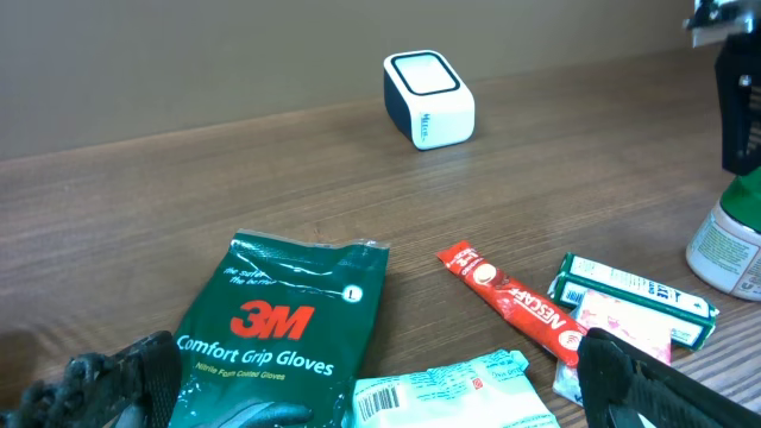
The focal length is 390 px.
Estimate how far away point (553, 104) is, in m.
0.594
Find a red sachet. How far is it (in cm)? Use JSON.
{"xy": [521, 304], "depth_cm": 26.8}
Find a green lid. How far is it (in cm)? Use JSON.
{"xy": [741, 197], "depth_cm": 27.1}
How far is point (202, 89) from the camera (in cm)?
53.1
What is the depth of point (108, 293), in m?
0.313
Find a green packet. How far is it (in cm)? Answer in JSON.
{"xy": [276, 328], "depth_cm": 26.0}
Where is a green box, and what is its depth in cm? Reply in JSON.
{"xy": [585, 275], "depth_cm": 27.9}
